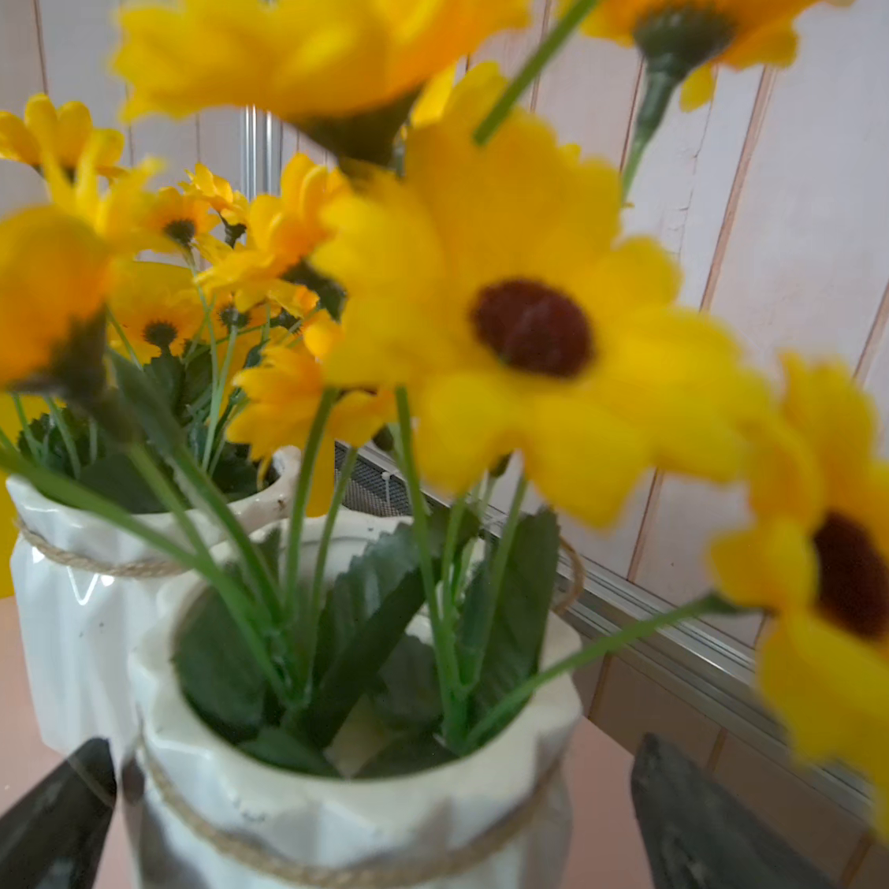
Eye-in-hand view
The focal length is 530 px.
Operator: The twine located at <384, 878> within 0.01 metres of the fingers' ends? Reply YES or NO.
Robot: NO
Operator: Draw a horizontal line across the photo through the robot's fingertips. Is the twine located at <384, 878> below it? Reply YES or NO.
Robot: YES
